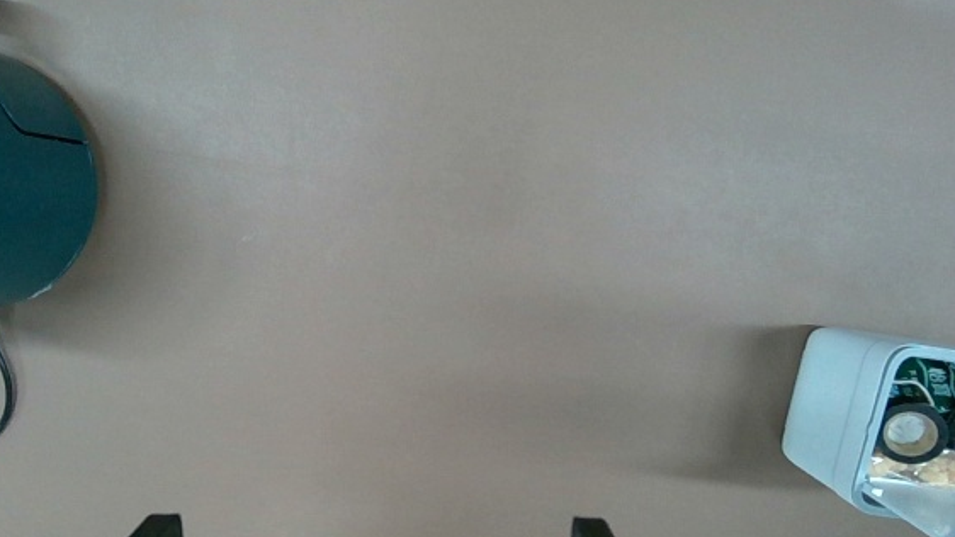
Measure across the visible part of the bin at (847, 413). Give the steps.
True span ≈ 14.7 cm
Opposite edges: (866, 511), (896, 339)
Span in the image = √((896 - 866)² + (511 - 339)²) = 175 px
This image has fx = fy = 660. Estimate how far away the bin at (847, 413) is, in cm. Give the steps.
Distance = focal length · true span / span in the image = 660 · 14.7 / 175 = 55.4 cm
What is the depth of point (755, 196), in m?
0.63
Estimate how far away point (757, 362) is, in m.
0.66
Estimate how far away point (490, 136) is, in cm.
61.4
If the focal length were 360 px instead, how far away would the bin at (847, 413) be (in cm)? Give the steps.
Distance = focal length · true span / span in the image = 360 · 14.7 / 175 = 30.2 cm
